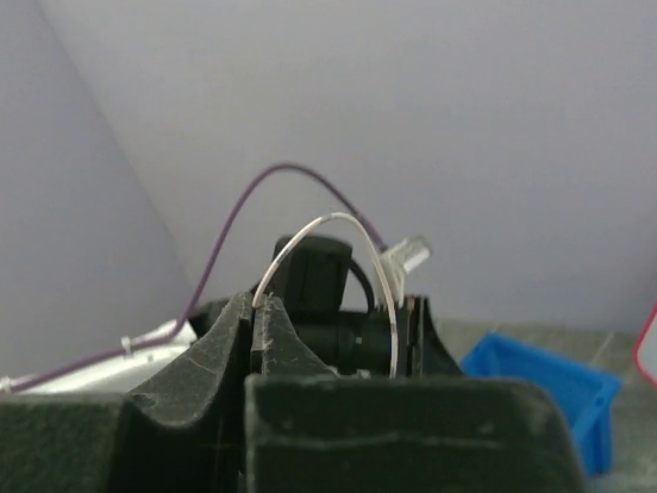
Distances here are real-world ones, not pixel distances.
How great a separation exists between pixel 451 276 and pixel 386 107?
28.6 cm

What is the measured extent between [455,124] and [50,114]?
67.1 centimetres

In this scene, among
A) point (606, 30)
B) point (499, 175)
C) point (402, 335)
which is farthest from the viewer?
point (499, 175)

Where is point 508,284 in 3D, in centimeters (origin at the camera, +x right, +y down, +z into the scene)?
(26.2, 5.5, 78.6)

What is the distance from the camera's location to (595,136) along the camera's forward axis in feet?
2.04

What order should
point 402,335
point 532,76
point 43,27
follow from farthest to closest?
point 43,27 → point 532,76 → point 402,335

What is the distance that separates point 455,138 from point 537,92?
0.370 feet

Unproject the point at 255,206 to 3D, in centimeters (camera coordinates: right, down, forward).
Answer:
(-13.4, -7.2, 92.6)

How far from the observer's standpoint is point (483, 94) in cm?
64.3

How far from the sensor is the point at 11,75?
2.602ft

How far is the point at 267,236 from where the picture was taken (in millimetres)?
955

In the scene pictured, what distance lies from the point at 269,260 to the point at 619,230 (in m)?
0.57

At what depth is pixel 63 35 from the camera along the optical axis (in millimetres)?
863

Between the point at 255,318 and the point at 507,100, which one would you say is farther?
the point at 507,100

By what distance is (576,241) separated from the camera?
0.70 metres

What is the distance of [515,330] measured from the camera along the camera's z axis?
0.81 metres

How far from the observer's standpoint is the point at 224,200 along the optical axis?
3.113 feet

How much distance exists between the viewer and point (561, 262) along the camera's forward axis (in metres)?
0.73

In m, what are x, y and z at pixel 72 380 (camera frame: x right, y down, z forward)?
(-0.206, 0.108, 0.396)

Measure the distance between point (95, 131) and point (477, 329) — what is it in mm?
759

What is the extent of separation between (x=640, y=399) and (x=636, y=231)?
202 mm

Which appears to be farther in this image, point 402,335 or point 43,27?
point 43,27

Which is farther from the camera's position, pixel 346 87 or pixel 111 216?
pixel 111 216
